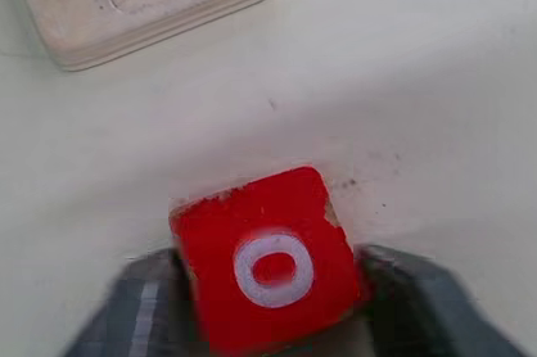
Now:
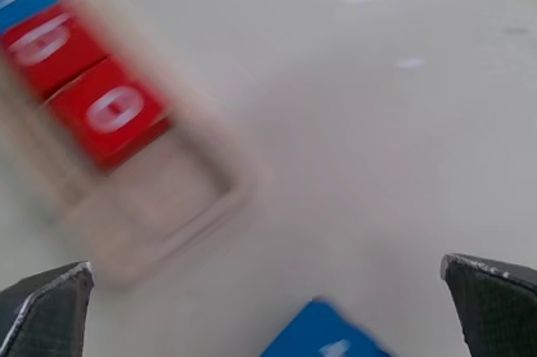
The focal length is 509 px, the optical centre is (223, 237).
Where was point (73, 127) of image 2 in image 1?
out of view
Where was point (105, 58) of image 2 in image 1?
out of view
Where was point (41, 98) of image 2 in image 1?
out of view
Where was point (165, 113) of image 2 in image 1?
out of view
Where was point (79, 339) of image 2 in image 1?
on the gripper
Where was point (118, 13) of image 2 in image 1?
out of view
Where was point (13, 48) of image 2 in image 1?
out of view
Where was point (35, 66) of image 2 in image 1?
out of view
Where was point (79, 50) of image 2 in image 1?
out of view
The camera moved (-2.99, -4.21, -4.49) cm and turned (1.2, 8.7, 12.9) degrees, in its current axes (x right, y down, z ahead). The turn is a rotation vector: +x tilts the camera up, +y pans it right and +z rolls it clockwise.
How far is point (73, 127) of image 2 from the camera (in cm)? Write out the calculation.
In image 1: out of view, so can't triangulate
Estimated depth ≈ 16.4 cm
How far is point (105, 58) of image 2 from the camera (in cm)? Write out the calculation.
In image 1: out of view, so can't triangulate
Estimated depth ≈ 17.3 cm
